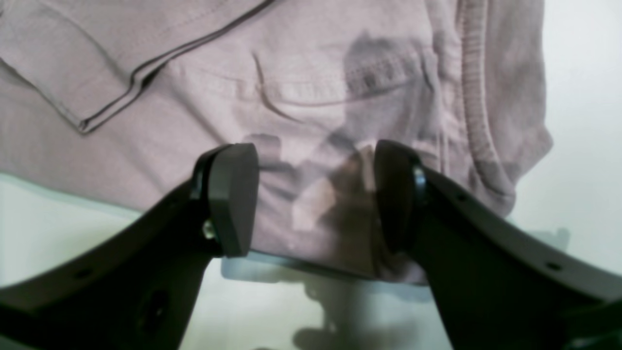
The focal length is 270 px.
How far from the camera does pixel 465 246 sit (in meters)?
0.067

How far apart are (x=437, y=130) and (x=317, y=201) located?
2.45 inches

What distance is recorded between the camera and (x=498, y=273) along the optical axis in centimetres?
5.8

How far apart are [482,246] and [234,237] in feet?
0.226

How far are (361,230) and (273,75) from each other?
0.268 ft

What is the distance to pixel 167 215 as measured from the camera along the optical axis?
0.239ft

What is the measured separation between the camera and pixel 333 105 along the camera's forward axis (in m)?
0.121

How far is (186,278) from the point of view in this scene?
7.7 centimetres

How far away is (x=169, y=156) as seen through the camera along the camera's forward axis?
123 millimetres

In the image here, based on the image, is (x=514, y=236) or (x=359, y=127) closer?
(x=514, y=236)

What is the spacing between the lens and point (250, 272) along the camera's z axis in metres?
0.149

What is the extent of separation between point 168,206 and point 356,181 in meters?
0.077

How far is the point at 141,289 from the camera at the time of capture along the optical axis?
0.199ft

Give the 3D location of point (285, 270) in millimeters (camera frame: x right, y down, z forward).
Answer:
(-15, 52, 148)

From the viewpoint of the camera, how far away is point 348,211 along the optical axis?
12.3 centimetres

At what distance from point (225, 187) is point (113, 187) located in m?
0.079

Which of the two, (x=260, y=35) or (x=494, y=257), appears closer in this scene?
(x=494, y=257)

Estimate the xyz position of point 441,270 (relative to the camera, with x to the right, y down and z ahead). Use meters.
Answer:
(0.037, 0.027, 0.076)

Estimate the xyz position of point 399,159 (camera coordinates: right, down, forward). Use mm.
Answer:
(30, -6, 91)
